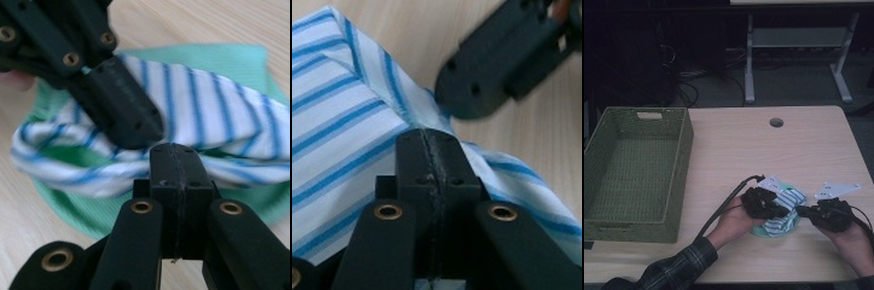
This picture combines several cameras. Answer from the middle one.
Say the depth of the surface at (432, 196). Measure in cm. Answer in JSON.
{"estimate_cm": 7.8}
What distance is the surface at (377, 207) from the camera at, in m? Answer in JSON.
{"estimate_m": 0.073}
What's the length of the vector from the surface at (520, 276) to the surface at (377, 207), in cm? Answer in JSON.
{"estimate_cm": 3.2}
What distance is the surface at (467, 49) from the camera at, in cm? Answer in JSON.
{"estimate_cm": 10.7}
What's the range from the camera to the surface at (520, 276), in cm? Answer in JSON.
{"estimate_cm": 5.6}
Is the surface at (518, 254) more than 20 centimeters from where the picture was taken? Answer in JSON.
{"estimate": false}
